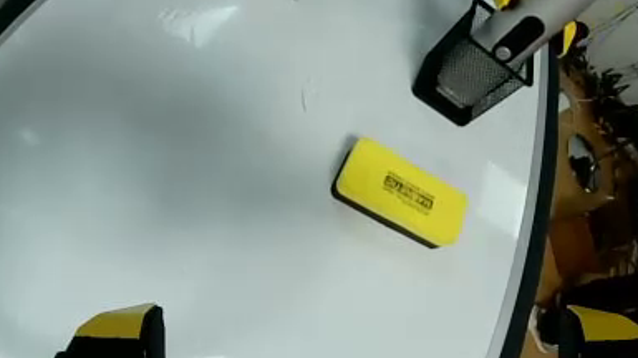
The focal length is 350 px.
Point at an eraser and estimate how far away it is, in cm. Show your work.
Position in the image: (400, 193)
Endpoints: (387, 224), (417, 168)
Span in the image = sqrt((417 - 387)^2 + (224 - 168)^2) = 64 px
Real span ≈ 5.2 cm
Distance = focal length * real span / span in the image = 350 * 5.2 / 64 = 28.4 cm
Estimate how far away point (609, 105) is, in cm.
205.3
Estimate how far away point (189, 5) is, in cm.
28.5
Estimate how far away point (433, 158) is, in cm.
33.0
